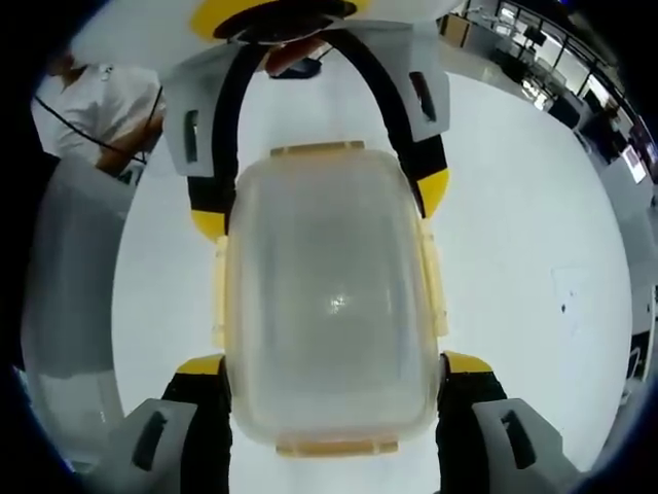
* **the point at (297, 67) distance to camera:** 10.6 in
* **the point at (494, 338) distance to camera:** 5.9 in
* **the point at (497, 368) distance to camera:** 5.5 in
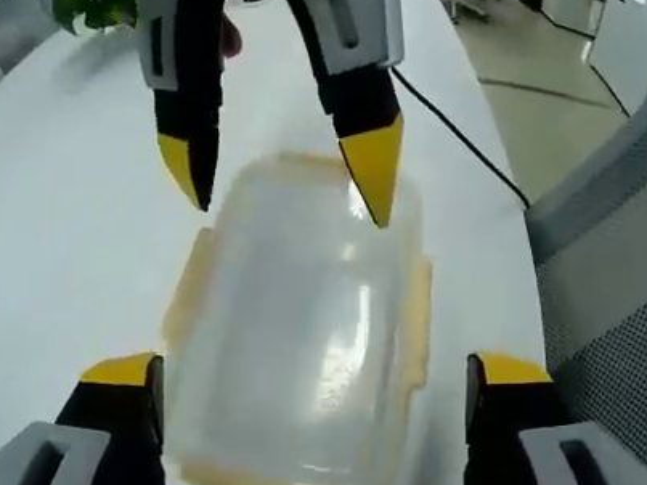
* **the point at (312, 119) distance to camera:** 12.7 in
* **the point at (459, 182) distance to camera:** 10.7 in
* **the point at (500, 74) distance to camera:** 72.9 in
